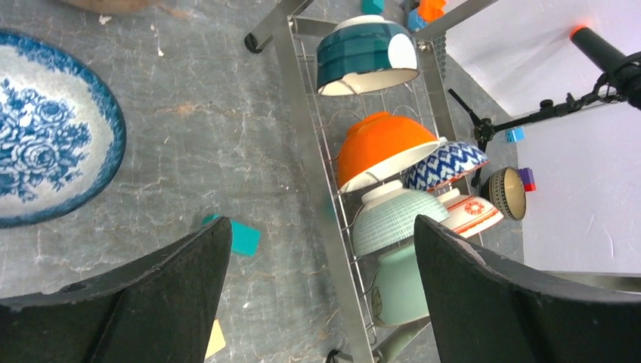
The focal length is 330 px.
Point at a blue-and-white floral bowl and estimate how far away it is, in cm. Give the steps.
Location: (63, 134)
Opposite edges: (63, 51), (63, 214)
Size in pixels = 214 - 51 = 163 px
Real size ≈ 10.6 cm
Distance from the camera = focal length · real size / size in pixels = 330 · 10.6 / 163 = 21.5 cm
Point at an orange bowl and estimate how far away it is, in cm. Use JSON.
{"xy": [388, 143], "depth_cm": 31.1}
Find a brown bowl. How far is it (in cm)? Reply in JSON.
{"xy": [503, 189], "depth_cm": 63.6}
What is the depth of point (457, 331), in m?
0.10
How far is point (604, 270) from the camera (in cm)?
70.6
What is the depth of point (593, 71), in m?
0.74
